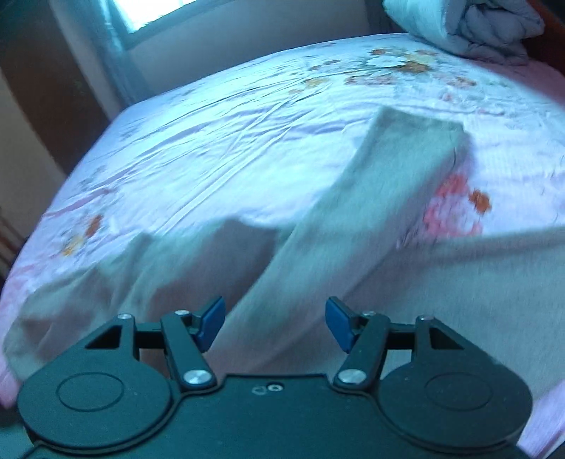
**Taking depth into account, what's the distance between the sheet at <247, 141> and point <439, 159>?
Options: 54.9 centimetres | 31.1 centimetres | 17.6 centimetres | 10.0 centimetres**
31.1 centimetres

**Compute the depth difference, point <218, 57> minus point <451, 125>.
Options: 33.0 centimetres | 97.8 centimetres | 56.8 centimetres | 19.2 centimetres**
97.8 centimetres

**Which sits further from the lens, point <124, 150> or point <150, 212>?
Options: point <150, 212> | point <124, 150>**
point <124, 150>

